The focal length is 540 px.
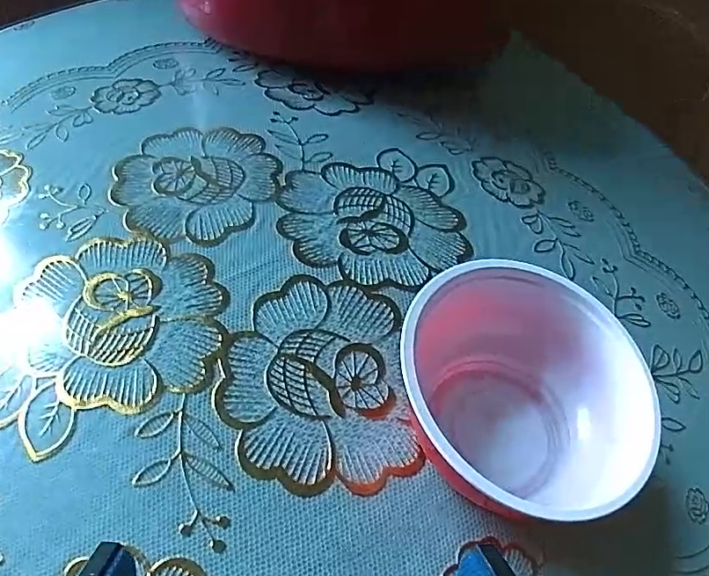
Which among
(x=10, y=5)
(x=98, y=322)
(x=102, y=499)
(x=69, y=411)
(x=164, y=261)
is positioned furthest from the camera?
(x=10, y=5)

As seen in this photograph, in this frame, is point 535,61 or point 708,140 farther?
point 708,140

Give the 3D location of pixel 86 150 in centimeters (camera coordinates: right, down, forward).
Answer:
(-17.5, -10.0, 32.8)

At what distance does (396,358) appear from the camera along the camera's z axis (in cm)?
26.1

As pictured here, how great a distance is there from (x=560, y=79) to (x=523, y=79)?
0.064 metres

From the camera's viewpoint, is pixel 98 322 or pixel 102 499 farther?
pixel 98 322

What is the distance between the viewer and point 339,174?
346 mm

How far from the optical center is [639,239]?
14.85 inches

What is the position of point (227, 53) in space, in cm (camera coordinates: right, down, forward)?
(-10.4, -21.2, 44.0)

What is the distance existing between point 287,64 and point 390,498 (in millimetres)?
366

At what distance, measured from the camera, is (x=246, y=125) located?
0.367 m

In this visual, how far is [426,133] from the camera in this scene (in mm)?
399

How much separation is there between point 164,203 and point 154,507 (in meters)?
0.180

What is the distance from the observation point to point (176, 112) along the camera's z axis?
36.8 cm

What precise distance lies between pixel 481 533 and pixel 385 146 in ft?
0.867

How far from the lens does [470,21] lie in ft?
1.365

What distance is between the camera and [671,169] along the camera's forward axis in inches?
18.84

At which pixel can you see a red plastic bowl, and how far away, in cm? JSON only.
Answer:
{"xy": [533, 392], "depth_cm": 25.4}
